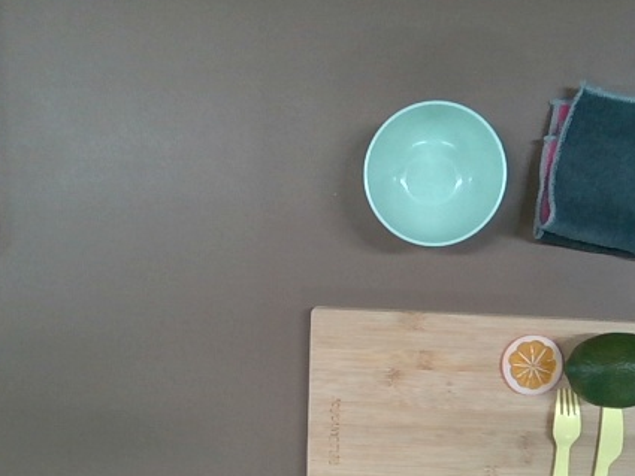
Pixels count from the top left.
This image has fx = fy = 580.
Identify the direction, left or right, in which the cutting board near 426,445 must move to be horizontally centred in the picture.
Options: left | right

left

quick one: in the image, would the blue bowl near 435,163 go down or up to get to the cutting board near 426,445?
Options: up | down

down

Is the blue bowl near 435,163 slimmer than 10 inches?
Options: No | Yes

Yes

